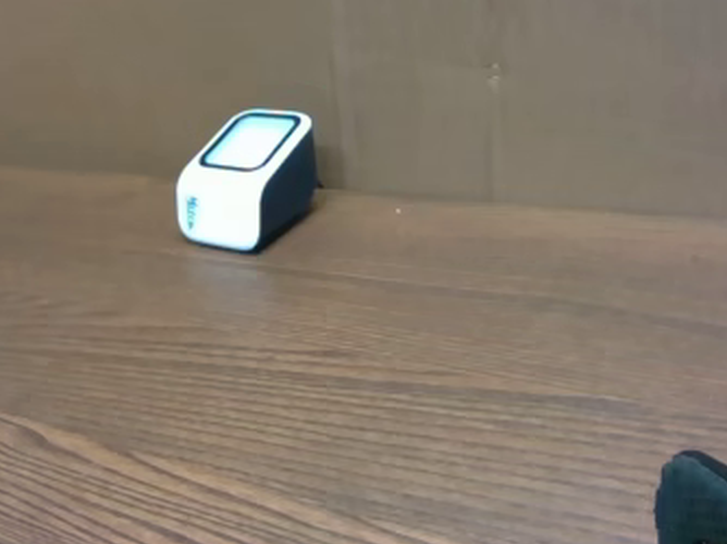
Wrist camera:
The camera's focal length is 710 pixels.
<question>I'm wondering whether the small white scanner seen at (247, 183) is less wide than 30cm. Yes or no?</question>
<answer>Yes.</answer>
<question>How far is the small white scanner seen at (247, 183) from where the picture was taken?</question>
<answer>About 58.3cm.</answer>
